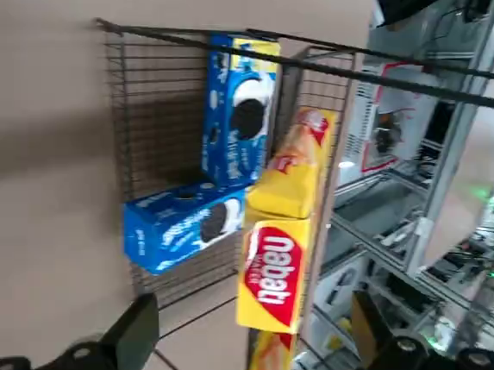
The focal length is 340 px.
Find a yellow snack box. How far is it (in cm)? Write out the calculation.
Position in the image: (274, 348)
Edges: (252, 355), (291, 362)
Span in the image = sqrt((291 - 252)**2 + (362 - 355)**2) = 40 px
Physical span ~ 3.9 cm
Distance = focal length * physical span / span in the image = 340 * 3.9 / 40 = 33.1 cm
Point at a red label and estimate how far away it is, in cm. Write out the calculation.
Position in the image: (271, 279)
Edges: (245, 271), (298, 279)
Span in the image = sqrt((298 - 245)**2 + (279 - 271)**2) = 54 px
Physical span ~ 2.9 cm
Distance = focal length * physical span / span in the image = 340 * 2.9 / 54 = 18.3 cm
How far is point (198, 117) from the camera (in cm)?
42.2
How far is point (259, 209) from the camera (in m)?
0.167
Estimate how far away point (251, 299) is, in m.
0.188
